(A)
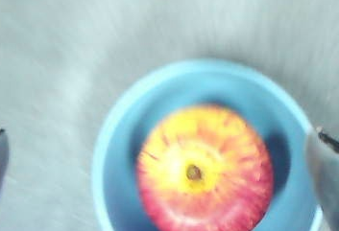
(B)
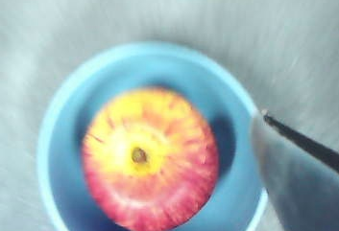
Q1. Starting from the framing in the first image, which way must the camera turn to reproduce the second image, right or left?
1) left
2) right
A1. 2

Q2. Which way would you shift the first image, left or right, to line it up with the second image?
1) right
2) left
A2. 2

